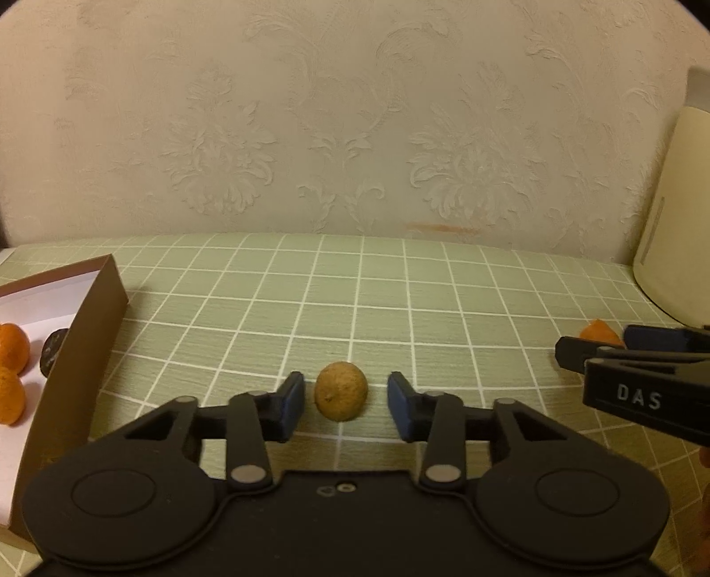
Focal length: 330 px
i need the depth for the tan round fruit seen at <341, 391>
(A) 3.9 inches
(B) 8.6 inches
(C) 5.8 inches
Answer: C
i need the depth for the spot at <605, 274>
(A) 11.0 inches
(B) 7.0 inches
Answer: A
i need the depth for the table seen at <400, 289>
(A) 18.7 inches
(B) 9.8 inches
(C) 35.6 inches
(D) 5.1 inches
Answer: B
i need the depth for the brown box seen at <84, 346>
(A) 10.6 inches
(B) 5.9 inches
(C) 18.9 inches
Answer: B
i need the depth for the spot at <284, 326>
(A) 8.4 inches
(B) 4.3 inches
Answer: A
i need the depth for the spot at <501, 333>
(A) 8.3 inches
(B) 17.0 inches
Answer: A
